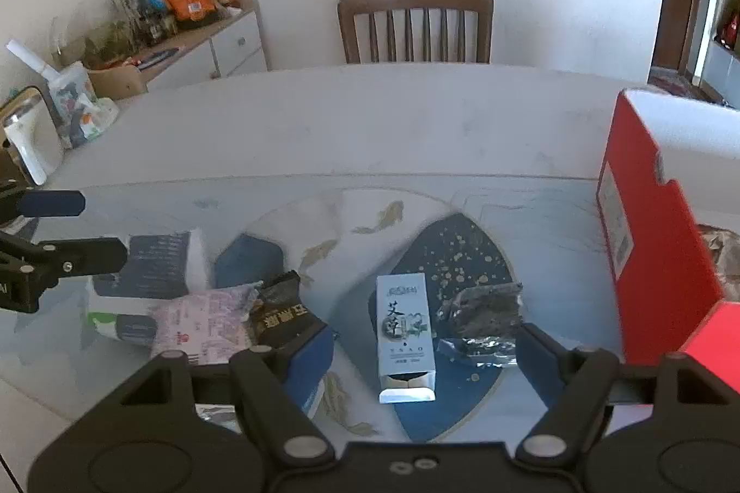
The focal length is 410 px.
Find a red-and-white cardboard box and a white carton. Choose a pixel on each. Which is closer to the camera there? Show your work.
Red-and-white cardboard box: pixel (682, 164), depth ~ 30.9 cm
White carton: pixel (403, 331), depth ~ 22.6 cm
Comparison: 22.6 < 30.9
Answer: white carton
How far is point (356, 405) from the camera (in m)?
0.227
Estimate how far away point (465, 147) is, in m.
0.420
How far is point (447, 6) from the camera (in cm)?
103.5
